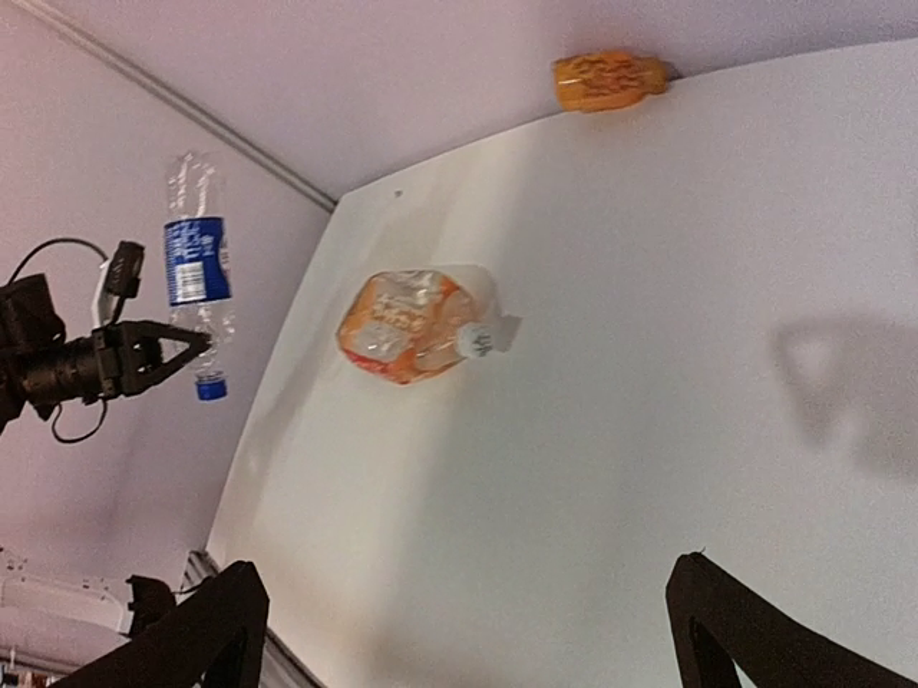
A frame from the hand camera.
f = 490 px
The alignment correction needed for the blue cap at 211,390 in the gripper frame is 0.244 metres left and 0.138 metres down.
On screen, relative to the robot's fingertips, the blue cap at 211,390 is higher.
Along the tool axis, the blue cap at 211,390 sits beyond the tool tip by 0.314 metres.
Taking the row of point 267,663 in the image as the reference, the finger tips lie above it.
